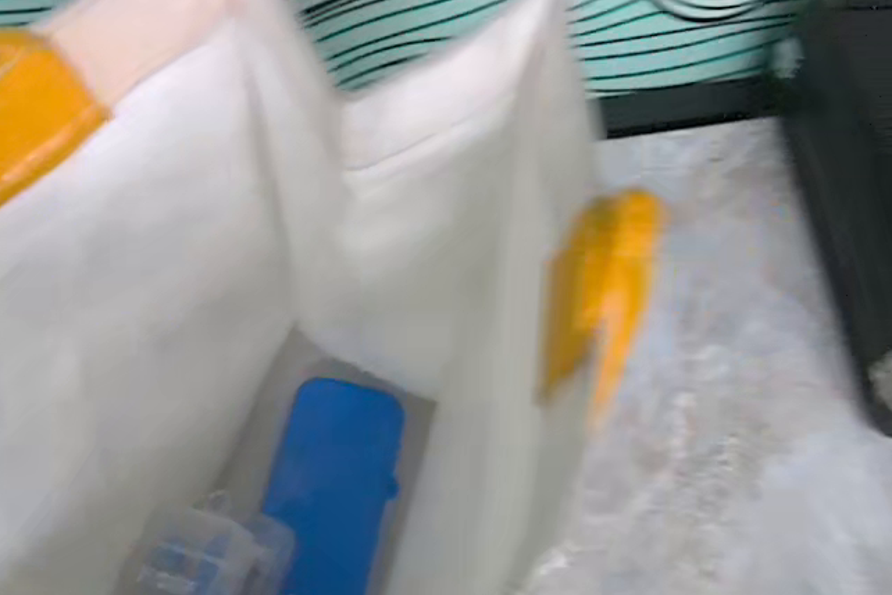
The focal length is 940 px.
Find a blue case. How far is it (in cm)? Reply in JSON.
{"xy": [345, 430], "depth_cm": 39.1}
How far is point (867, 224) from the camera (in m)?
0.42
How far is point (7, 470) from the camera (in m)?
0.28
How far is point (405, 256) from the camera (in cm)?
28.6
